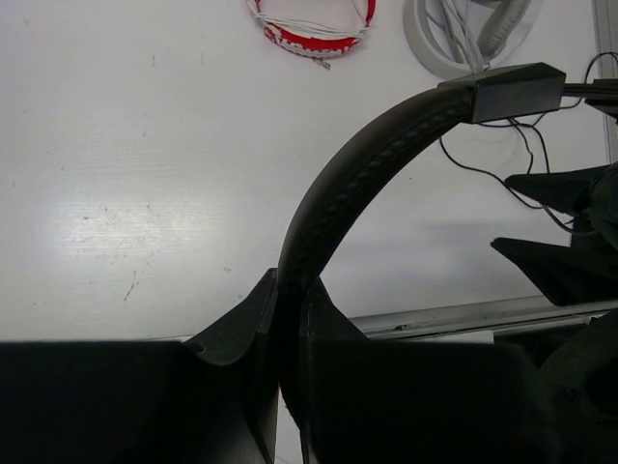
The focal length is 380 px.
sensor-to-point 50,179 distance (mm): 469
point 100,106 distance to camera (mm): 488
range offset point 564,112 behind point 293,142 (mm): 133
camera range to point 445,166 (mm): 614
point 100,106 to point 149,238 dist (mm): 182
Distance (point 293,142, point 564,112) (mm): 515
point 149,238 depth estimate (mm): 495
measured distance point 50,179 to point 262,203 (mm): 266
